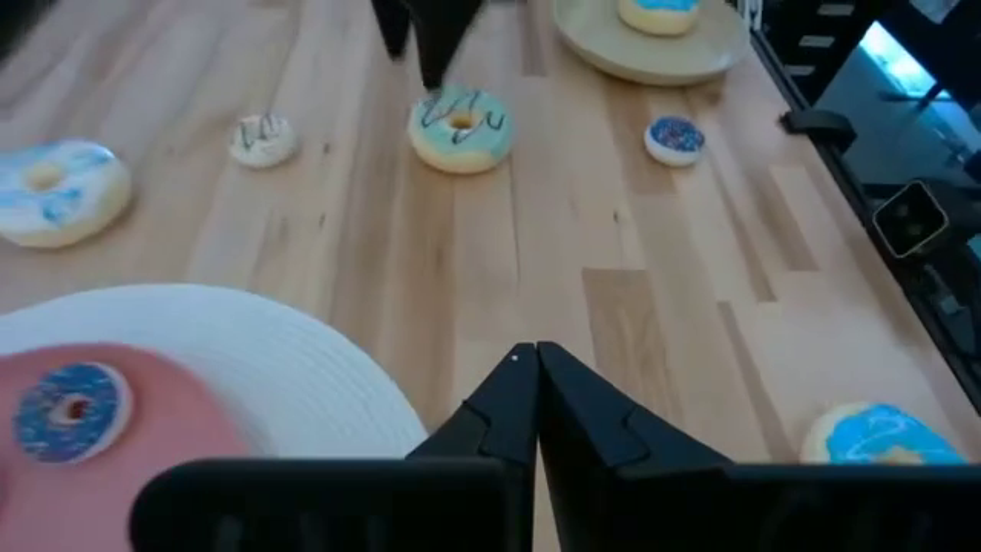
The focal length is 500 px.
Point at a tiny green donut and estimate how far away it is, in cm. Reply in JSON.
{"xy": [462, 117], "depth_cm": 38.9}
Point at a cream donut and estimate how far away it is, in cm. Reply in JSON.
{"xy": [66, 189], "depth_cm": 31.4}
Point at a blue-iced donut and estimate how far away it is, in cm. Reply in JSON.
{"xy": [866, 434], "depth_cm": 25.8}
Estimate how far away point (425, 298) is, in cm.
32.1
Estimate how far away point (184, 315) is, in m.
0.30
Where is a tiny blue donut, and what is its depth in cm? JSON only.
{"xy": [77, 407], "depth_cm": 24.1}
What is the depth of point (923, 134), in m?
1.92
